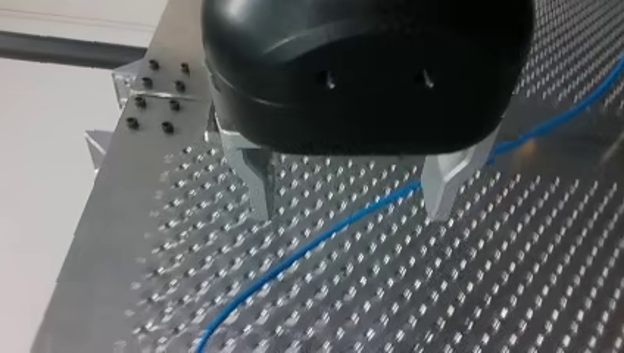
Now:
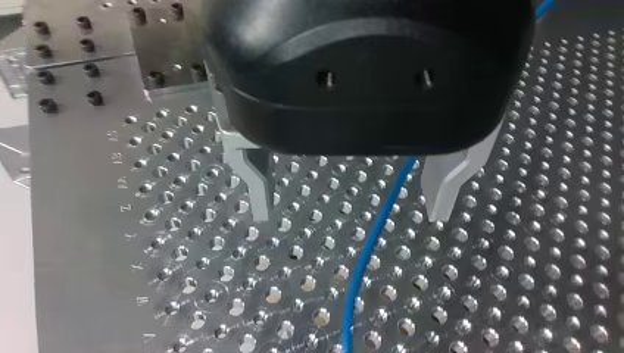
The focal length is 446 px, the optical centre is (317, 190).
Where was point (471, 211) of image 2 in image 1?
[428, 305]
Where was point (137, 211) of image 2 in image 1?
[160, 219]
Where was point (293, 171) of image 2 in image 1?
[291, 225]
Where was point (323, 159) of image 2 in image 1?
[319, 222]
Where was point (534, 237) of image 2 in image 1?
[477, 347]
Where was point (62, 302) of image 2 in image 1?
[81, 268]
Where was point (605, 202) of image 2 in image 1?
[563, 339]
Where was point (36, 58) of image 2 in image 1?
[139, 85]
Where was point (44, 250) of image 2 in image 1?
[85, 227]
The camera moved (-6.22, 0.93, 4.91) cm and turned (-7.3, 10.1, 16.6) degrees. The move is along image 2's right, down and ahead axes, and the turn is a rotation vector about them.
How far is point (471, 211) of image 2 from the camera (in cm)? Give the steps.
Match in image 1: (428, 305)
Lens distortion: small
With the camera's turn undone = (428, 305) rotated by (7.3, -10.1, -16.6) degrees = (365, 221)
Disparity in x = 365 − 471 = -106 px
Pixels from centre = 365 − 317 = 48 px
Depth = (focal length × move right − pixels from centre × move ahead) / disparity = (446 × (-6.22) − 48 × 4.91) / (-106) = (-2774.12 − 235.68) / (-106) = -3009.8 / (-106) = 28.4 cm
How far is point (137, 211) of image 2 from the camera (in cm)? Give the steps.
Match in image 1: (160, 219)
Lens distortion: small
With the camera's turn undone = (160, 219) rotated by (7.3, -10.1, -16.6) degrees = (75, 222)
Disparity in x = 75 − 137 = -62 px
Pixels from centre = 75 − 317 = -242 px
Depth = (focal length × move right − pixels from centre × move ahead) / disparity = (446 × (-6.22) − (-242) × 4.91) / (-62) = (-2774.12 − (-1188.22)) / (-62) = -1585.9 / (-62) = 25.6 cm
